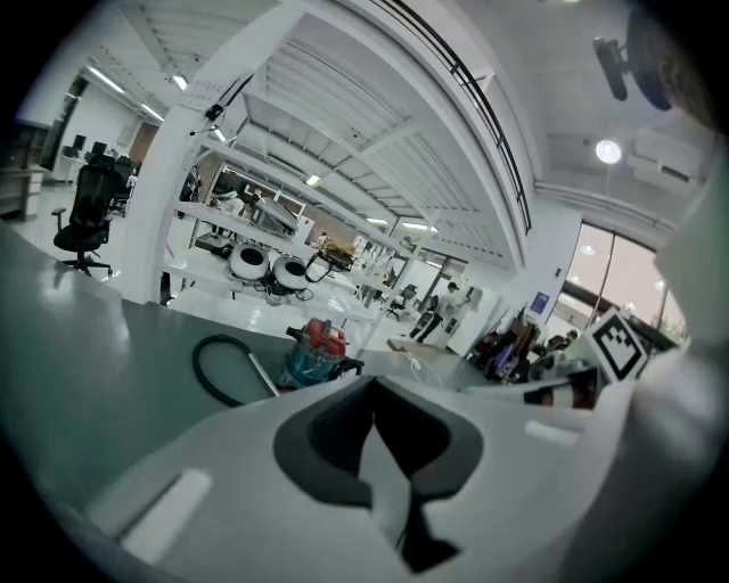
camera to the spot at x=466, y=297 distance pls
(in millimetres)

Roughly 3810 mm

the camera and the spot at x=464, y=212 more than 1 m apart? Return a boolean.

True

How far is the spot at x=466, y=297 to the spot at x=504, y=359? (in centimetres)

Roughly 163.2 cm

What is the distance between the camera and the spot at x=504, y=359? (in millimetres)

Roughly 2719 mm

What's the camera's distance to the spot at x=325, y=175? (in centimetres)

Roughly 398.3 cm

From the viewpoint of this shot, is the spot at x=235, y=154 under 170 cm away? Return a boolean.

True

